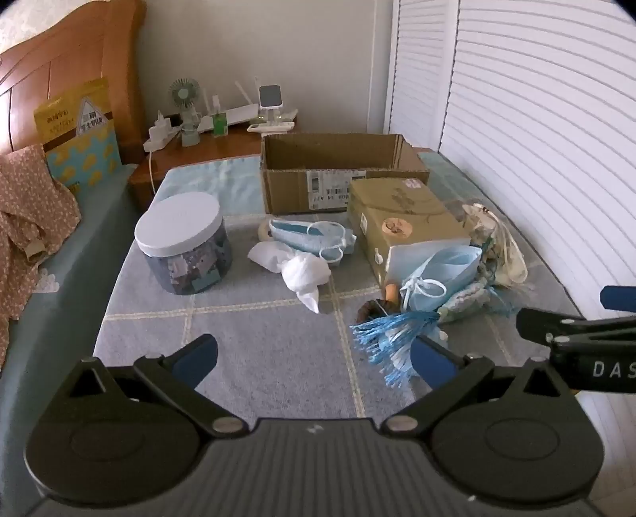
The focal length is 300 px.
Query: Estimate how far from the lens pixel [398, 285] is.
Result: 0.289 metres
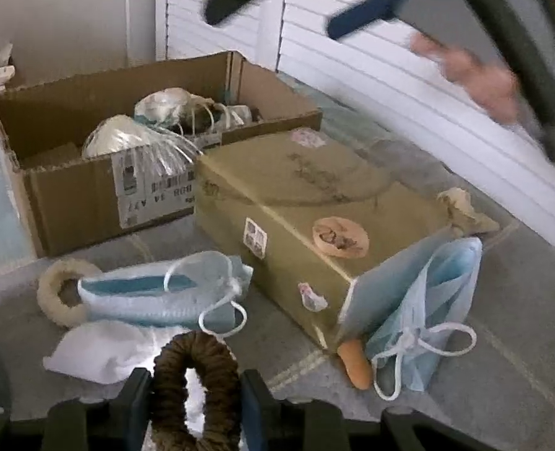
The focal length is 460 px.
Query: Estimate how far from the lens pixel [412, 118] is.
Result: 0.477 metres
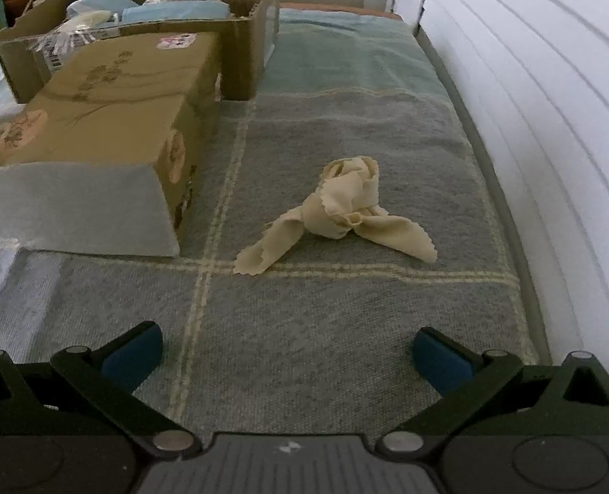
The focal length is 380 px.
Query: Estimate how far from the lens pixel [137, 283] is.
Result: 0.164 metres
